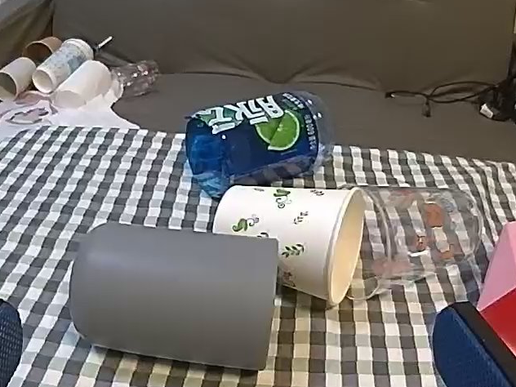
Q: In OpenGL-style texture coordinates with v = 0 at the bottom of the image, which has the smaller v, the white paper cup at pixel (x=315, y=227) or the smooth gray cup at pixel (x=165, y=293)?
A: the smooth gray cup
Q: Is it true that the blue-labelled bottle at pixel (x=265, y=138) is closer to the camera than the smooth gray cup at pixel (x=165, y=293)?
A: no
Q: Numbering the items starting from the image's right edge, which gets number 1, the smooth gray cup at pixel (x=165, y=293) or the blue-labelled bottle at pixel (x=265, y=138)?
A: the blue-labelled bottle
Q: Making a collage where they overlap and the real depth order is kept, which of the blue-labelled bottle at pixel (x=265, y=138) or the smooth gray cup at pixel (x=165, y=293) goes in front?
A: the smooth gray cup
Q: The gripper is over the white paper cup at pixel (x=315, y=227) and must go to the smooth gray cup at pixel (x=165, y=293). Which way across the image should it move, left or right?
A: left
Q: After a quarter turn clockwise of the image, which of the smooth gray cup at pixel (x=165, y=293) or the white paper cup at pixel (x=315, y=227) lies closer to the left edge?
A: the smooth gray cup
